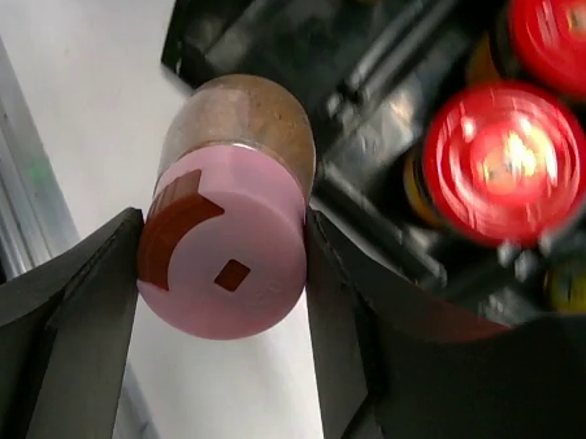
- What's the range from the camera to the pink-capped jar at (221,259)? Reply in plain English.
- The distance between the lens and the pink-capped jar at (221,259) is 13.3 centimeters.
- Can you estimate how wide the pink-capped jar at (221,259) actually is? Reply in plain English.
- The true width of the pink-capped jar at (221,259) is 4.1 centimeters.
